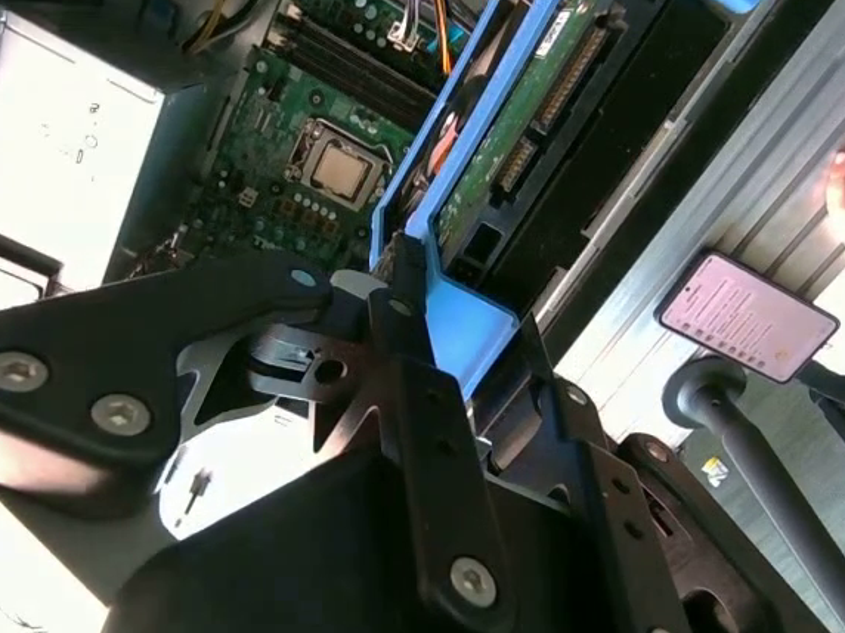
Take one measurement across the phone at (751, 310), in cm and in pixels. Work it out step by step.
Physical span ≈ 7.7 cm
Opposite edges: (727, 356), (769, 280)
Apparent span = √((769 − 727)² + (356 − 280)²) = 87 px
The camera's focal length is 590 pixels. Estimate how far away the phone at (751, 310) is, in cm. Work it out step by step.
Depth = focal length × physical span ÷ apparent span = 590 × 7.7 ÷ 87 = 52.2 cm
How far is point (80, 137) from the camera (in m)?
0.30
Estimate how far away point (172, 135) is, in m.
0.34
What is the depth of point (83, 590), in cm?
5.9
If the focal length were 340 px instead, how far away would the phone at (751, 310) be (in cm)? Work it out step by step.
Depth = focal length × physical span ÷ apparent span = 340 × 7.7 ÷ 87 = 30.1 cm
